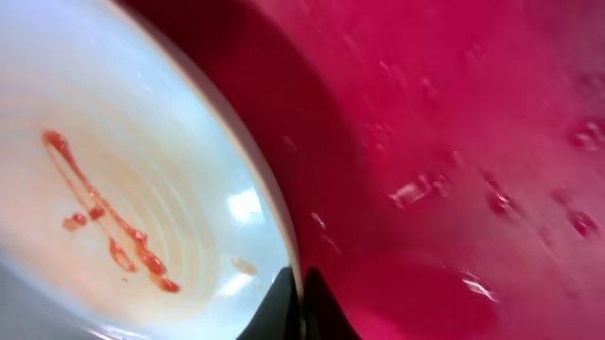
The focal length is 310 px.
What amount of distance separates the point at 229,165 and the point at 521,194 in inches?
2.98

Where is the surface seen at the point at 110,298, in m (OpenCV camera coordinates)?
(-0.079, 0.054, 0.126)

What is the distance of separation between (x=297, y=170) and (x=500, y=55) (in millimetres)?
54

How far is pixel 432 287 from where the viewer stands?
0.10 m

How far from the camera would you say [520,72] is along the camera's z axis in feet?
0.21

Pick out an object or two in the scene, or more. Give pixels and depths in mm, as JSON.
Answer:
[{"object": "wet tray", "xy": [453, 142], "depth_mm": 74}, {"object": "plate", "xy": [142, 142], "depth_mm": 85}]

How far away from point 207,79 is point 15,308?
150 mm

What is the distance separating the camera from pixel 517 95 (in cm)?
6.6

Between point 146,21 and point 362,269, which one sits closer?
point 146,21

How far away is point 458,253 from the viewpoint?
0.09m

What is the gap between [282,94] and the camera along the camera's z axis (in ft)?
0.25

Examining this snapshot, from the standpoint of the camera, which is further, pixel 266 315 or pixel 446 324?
pixel 446 324

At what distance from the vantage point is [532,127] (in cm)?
6.9

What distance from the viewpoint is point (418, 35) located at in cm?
6.5

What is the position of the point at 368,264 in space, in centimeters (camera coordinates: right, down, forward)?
(2.2, 3.1, 9.9)

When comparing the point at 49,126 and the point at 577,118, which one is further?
the point at 49,126

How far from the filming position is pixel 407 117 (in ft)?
0.24
